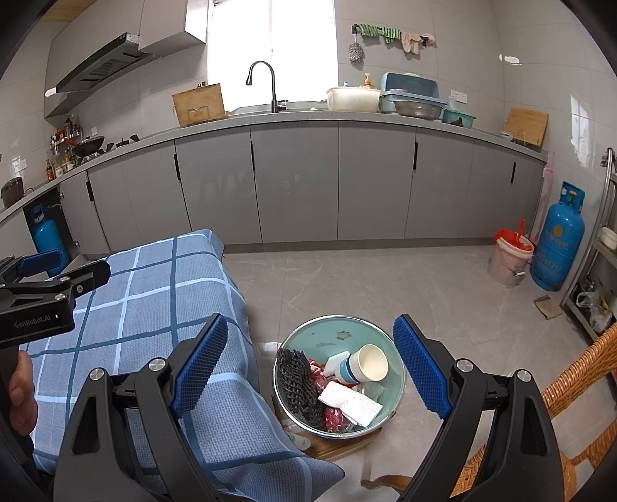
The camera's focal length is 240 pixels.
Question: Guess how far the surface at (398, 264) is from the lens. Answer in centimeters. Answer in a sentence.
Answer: Measured from the camera, the surface at (398, 264) is 127.8 cm away.

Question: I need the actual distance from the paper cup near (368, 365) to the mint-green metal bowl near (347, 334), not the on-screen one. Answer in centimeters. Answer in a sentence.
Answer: The paper cup near (368, 365) and the mint-green metal bowl near (347, 334) are 8.4 cm apart.

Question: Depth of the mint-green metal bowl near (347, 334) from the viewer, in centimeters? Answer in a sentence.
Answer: From the viewpoint of this photo, the mint-green metal bowl near (347, 334) is 45.1 cm away.

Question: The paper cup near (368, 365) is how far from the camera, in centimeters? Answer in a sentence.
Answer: The paper cup near (368, 365) sits 38.2 cm from the camera.

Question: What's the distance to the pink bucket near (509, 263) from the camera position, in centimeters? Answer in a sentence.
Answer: The pink bucket near (509, 263) sits 95.5 cm from the camera.

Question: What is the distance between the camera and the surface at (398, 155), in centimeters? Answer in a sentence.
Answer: The surface at (398, 155) is at a depth of 110.0 cm.

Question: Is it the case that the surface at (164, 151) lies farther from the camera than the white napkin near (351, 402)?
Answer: Yes

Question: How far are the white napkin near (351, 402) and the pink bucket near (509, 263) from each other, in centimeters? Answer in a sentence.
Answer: Between the white napkin near (351, 402) and the pink bucket near (509, 263), the distance is 120.9 cm.

